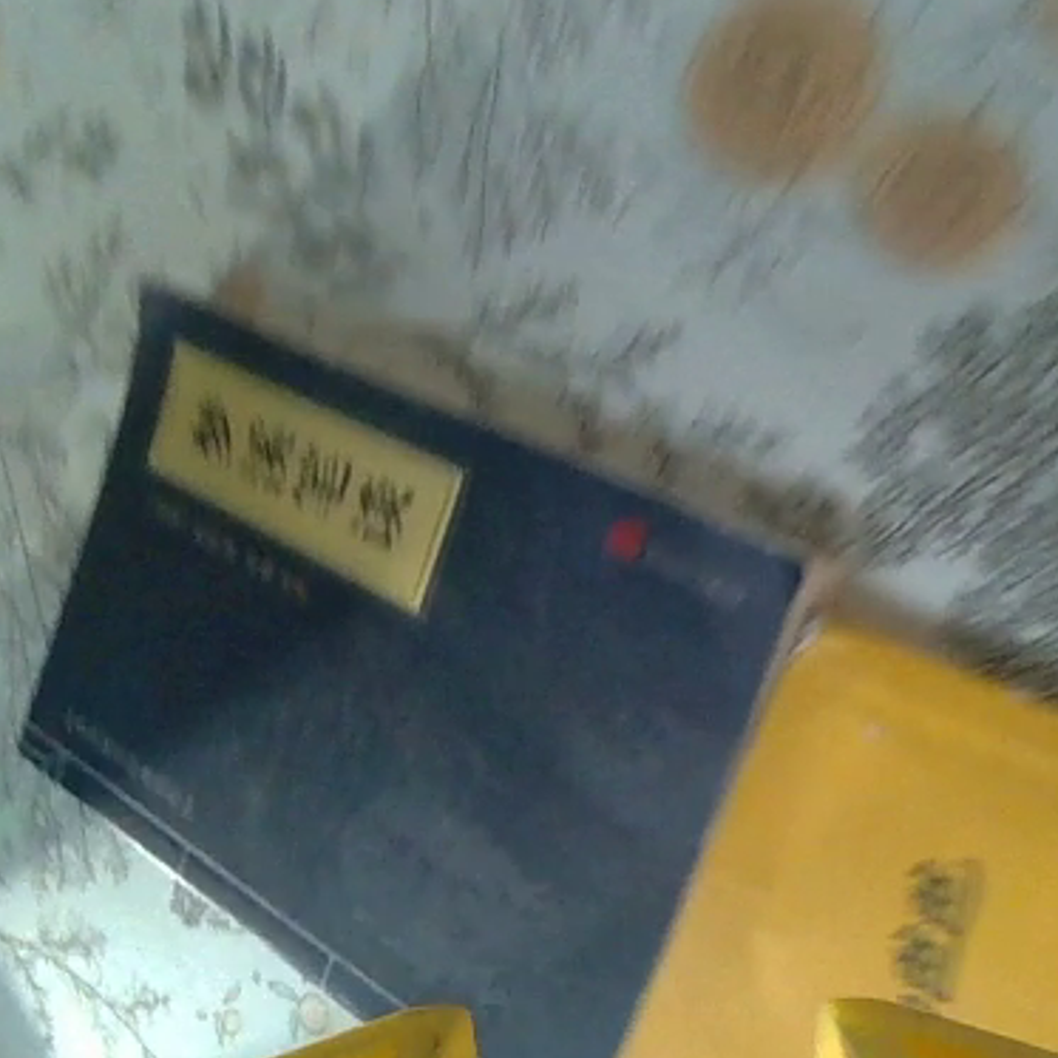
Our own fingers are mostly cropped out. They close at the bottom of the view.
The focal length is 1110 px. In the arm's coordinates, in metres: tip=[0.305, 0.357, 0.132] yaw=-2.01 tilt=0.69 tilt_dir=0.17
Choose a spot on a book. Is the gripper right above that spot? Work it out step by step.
Book: at (412, 679)
Spot straight below the gripper: (897, 904)
Error right in the image ≈ -0.099 m
Error up in the image ≈ 0.042 m
Image right, in the arm's axes = (cos(yaw), sin(yaw)) = (cos(-2.01), sin(-2.01)) = (-0.425, -0.905)
Image up, in the arm's axes = (-sin(yaw), cos(yaw)) = (0.905, -0.425)
Move = error right × image right + error up × image up = -0.099 × (-0.425, -0.905) + 0.042 × (0.905, -0.425) = (0.080, 0.072) m
Goal = tip + move = (0.305, 0.357) + (0.080, 0.072) = (0.385, 0.429) m
Distance to move = √(0.080² + 0.072²) = 0.108 m
Lined up (within 0.02 m)? 0.108 ≥ 0.02, so no
